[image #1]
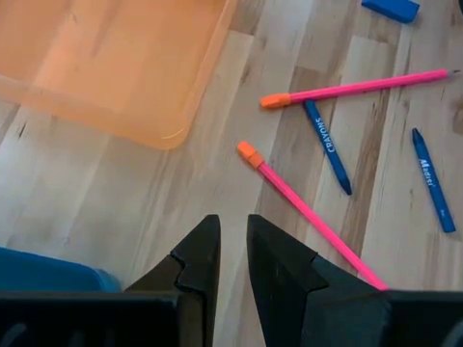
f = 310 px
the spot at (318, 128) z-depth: 26.8 cm.
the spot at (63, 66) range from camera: 27.2 cm.
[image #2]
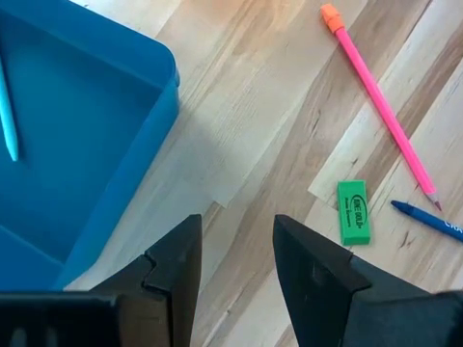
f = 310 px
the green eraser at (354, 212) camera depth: 24.0 cm.
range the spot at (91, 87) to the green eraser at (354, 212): 23.6 cm.
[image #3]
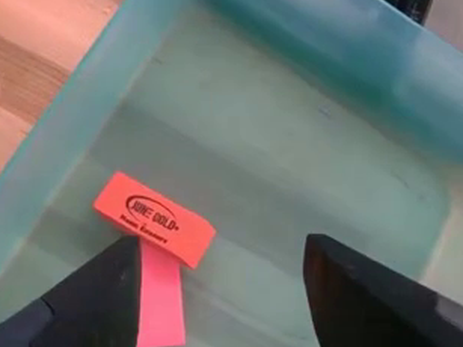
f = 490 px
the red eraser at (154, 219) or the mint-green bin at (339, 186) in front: The red eraser.
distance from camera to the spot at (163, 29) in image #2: 26.5 cm.
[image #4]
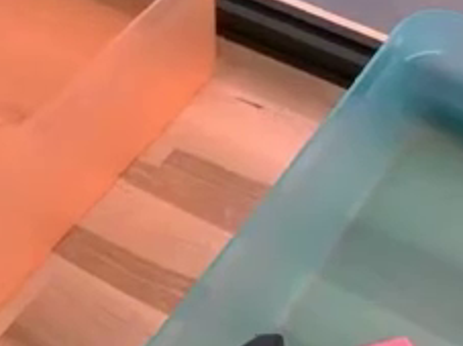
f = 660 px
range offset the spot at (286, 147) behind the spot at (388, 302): 5.4 cm.
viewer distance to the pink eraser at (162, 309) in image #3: 20.3 cm.
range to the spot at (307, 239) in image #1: 24.5 cm.
